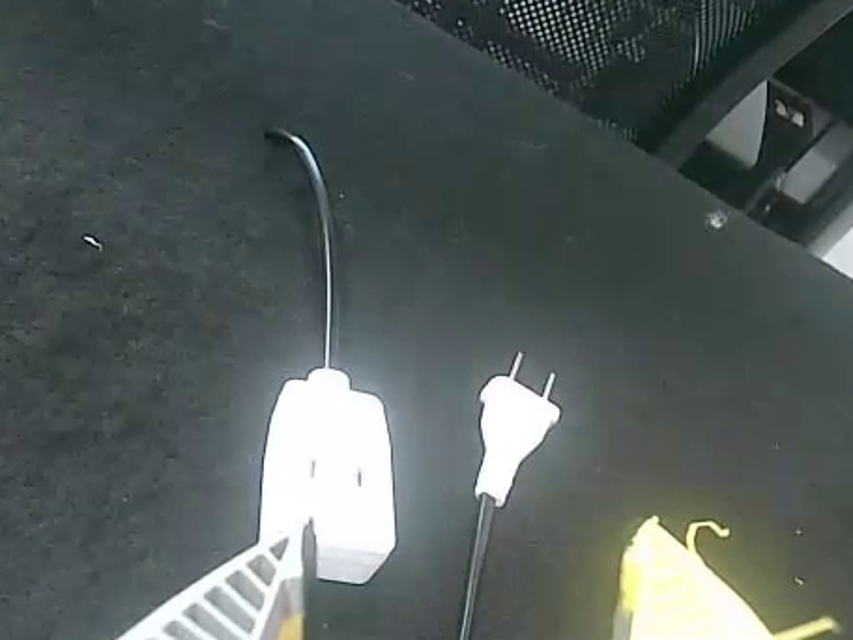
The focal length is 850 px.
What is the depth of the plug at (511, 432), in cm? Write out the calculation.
True size ≈ 2.0 cm
Endpoints: (481, 412), (535, 448)
Size in pixels = sqrt((535 - 481)^2 + (448 - 412)^2) = 65 px
Distance from the camera = focal length * true size / size in pixels = 850 * 2.0 / 65 = 26.2 cm
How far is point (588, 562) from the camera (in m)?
0.246
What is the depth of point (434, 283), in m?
0.297
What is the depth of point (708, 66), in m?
0.498
